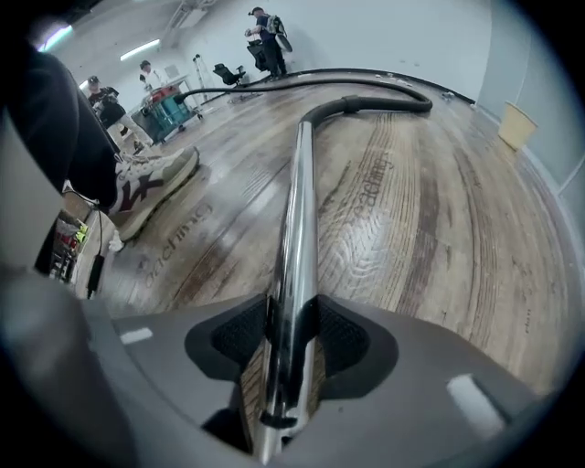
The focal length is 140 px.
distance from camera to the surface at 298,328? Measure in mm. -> 86 mm
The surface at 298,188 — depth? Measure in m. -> 0.130 m
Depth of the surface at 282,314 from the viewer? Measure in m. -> 0.092 m
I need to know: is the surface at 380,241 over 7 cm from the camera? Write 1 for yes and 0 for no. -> 1
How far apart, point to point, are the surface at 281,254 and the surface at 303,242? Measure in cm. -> 2.0 cm
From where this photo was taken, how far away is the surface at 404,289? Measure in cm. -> 8.7 cm
